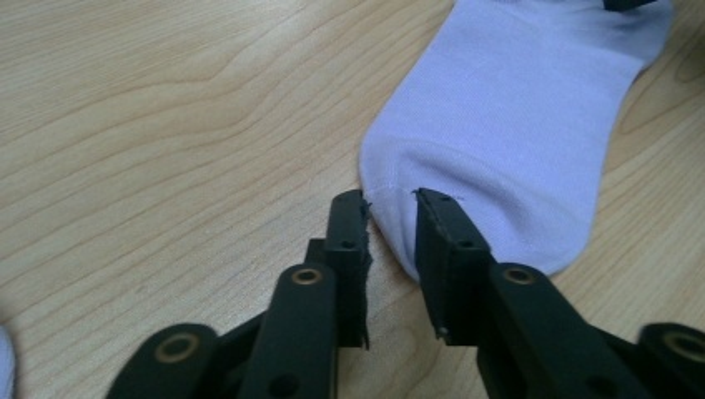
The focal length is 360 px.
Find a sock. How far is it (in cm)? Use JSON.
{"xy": [491, 128], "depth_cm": 13.8}
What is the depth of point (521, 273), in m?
0.070
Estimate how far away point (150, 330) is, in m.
0.099
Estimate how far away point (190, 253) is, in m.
0.109
